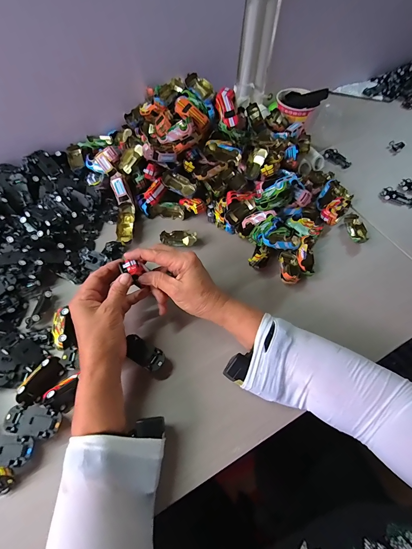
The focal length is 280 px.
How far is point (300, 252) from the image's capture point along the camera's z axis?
1.480ft

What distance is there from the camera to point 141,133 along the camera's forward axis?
1.780 ft

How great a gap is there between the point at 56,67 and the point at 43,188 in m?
0.28

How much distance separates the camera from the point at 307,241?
1.533 feet

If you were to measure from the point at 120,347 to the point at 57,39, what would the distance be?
63.2 centimetres

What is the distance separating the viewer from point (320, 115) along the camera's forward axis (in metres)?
0.60

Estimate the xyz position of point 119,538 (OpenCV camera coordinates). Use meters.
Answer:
(-0.076, 0.233, 0.247)

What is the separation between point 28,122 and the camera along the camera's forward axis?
59.9 cm

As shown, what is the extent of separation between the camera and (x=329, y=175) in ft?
1.84

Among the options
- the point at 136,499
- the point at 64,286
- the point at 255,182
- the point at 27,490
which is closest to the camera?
the point at 136,499

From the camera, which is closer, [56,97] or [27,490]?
[27,490]

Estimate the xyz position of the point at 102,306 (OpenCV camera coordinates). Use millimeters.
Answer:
(-120, 38, 326)

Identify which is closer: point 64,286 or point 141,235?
point 64,286

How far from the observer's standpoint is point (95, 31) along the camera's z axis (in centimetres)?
55.8

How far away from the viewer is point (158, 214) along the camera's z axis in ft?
1.73

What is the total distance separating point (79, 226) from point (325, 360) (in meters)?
0.44

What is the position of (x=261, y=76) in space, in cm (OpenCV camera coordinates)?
(12.2, -43.6, 61.7)

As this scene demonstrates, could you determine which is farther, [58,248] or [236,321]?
[58,248]

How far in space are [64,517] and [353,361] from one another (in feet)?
1.06

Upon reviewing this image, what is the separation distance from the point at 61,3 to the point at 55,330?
2.018 ft

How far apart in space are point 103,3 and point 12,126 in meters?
0.30

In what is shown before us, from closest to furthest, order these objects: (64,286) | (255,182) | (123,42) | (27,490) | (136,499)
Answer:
1. (136,499)
2. (27,490)
3. (64,286)
4. (255,182)
5. (123,42)

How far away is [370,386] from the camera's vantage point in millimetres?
302
